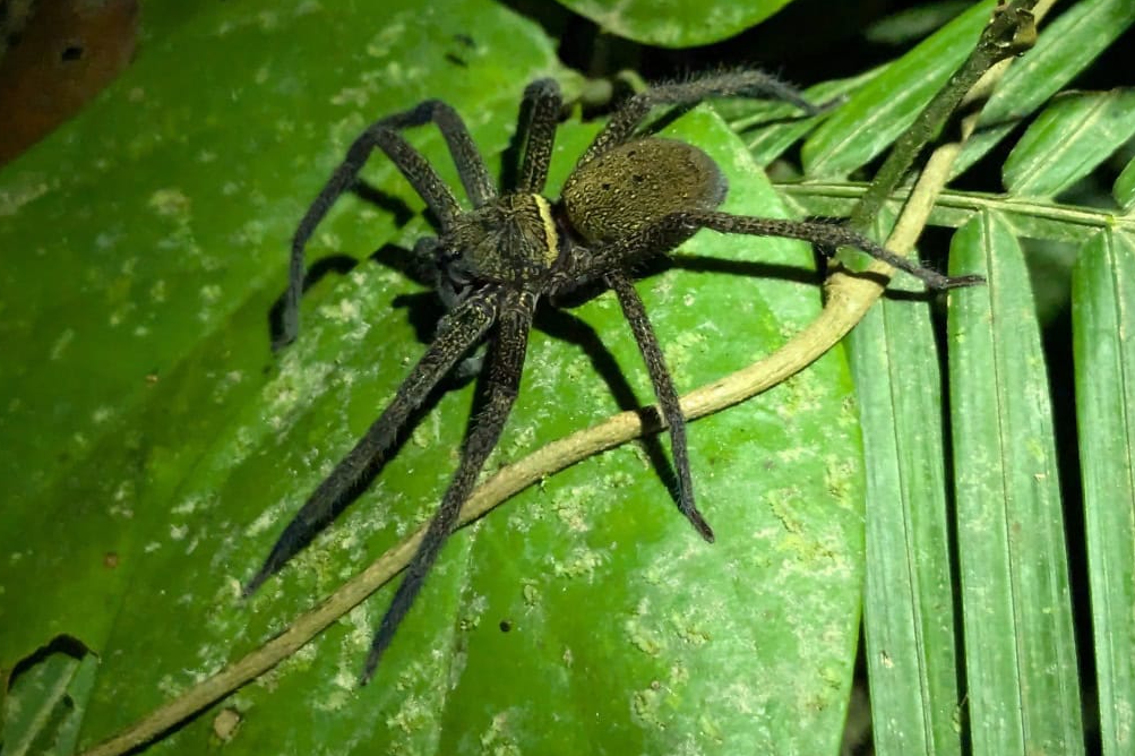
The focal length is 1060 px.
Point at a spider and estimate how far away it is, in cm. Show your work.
Position in the image: (529, 272)
Edges: (249, 582), (766, 77)
Size in pixels = sqrt((766 - 249)^2 + (582 - 77)^2) = 723 px
True size ≈ 11.0 cm
Depth = focal length * true size / size in pixels = 1060 * 11.0 / 723 = 16.1 cm
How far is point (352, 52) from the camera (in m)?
0.17
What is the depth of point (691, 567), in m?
0.12
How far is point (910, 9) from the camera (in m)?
0.18
